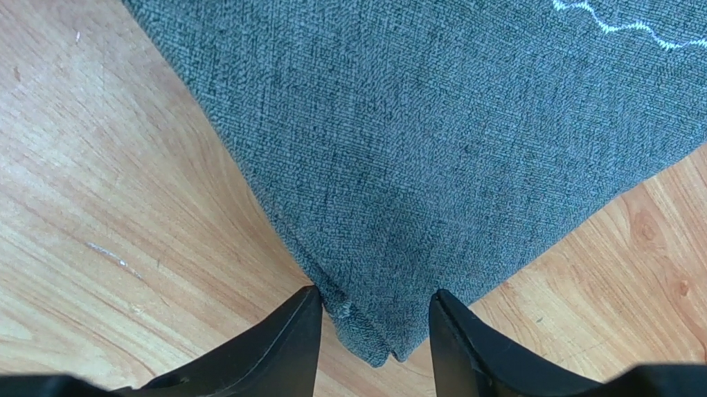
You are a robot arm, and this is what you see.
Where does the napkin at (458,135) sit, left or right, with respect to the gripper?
right
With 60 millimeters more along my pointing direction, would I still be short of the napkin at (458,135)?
no
